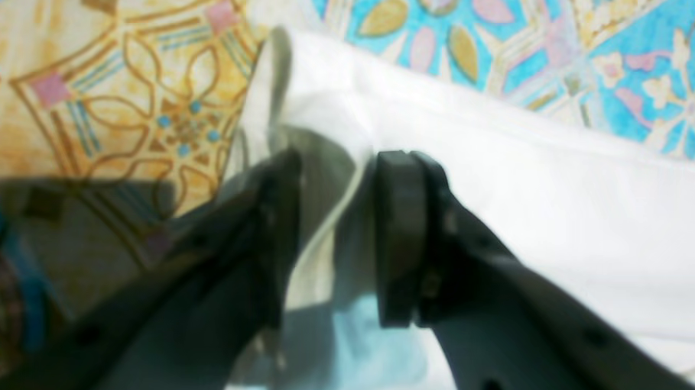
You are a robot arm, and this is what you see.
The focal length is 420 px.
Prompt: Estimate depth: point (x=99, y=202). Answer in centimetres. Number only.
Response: 10.7

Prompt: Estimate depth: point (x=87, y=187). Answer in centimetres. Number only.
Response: 10.6

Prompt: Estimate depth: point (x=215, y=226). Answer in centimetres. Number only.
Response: 8.5

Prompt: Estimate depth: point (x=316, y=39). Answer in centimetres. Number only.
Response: 11.8

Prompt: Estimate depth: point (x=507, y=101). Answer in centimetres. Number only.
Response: 14.2

